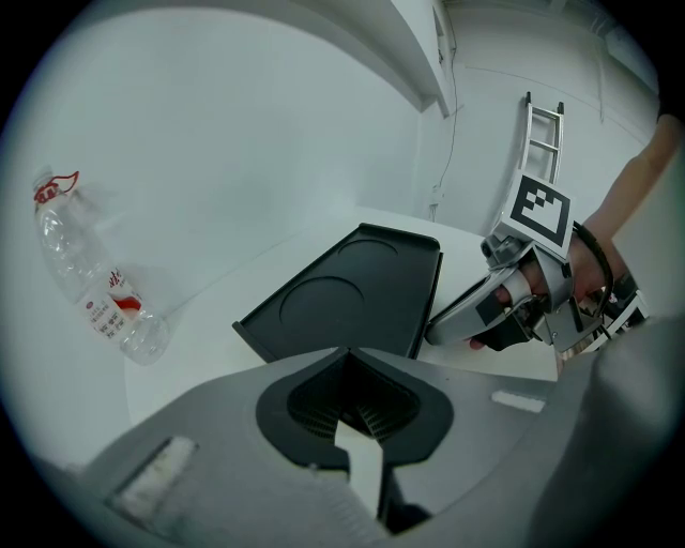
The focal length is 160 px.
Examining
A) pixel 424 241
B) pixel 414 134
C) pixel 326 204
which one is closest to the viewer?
pixel 424 241

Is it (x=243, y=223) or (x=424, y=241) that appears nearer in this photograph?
(x=424, y=241)

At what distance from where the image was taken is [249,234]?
0.323m

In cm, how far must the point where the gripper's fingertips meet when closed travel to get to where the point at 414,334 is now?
5.2

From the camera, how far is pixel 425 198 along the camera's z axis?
4.821 ft

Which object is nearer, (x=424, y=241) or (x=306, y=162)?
(x=424, y=241)

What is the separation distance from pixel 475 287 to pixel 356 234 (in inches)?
7.33

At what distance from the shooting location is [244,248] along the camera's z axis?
324 millimetres

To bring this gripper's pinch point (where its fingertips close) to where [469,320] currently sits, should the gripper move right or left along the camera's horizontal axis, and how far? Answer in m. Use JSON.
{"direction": "right", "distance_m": 0.102}

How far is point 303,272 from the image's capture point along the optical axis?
0.183 metres

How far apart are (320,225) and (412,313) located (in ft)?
1.323

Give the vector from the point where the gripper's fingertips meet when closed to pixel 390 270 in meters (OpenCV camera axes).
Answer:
(0.047, -0.056, 0.078)

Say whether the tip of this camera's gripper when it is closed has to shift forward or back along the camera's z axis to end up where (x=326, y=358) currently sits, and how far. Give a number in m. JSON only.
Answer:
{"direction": "back", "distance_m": 0.020}

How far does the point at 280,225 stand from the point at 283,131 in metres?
0.221

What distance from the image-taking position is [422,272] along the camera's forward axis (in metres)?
0.181

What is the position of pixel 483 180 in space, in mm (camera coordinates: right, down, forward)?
(1511, -1001, 1289)

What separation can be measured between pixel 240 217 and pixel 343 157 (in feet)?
1.213

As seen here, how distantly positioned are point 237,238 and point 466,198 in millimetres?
2124

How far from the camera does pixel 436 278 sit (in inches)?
6.71

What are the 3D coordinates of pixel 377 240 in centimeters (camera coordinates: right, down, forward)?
(5.1, -4.9, 24.4)

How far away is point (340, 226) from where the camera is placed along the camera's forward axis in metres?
0.462

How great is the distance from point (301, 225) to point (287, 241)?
0.067 m

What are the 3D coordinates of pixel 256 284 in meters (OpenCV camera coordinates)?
(-0.167, 0.023, 0.284)

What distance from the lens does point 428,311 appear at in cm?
13.7

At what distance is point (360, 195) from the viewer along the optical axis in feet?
2.016

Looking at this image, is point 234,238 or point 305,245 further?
point 305,245

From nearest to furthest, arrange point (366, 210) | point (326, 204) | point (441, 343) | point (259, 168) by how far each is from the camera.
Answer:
point (441, 343) → point (259, 168) → point (326, 204) → point (366, 210)
